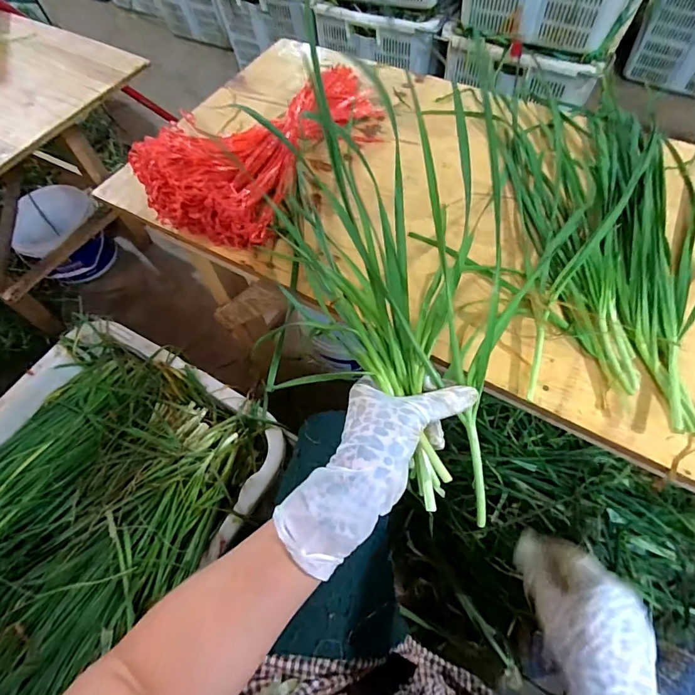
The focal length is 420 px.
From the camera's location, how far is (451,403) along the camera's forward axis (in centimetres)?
30.6

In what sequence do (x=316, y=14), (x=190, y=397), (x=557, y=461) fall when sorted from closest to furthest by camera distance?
1. (x=190, y=397)
2. (x=557, y=461)
3. (x=316, y=14)

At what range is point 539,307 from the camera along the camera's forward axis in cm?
41.1

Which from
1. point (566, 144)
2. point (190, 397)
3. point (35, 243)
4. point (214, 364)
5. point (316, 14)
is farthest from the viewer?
point (316, 14)

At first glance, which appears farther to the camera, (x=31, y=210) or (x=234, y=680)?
(x=31, y=210)

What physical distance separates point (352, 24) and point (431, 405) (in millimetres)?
1650

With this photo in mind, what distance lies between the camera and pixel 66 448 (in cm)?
70.0

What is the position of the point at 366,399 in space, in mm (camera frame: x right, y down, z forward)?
(14, 40, 318)

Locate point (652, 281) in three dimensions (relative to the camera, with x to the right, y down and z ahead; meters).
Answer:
(0.314, -0.067, 0.430)

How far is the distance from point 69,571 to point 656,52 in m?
2.458

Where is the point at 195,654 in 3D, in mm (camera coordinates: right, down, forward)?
(-101, 204, 277)

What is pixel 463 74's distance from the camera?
1.286 meters

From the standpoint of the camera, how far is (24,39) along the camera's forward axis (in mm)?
835

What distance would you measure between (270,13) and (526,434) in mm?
1826

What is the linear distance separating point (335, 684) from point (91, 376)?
649 millimetres

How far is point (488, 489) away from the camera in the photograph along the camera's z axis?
866 millimetres

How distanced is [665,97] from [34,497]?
2.539 metres

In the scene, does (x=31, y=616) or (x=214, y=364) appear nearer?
(x=31, y=616)

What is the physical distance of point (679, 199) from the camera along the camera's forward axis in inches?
19.84

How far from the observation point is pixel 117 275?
4.498 ft

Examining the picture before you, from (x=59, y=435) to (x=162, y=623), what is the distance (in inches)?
21.96

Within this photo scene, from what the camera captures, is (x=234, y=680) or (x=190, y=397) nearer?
(x=234, y=680)

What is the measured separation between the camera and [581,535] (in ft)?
2.703
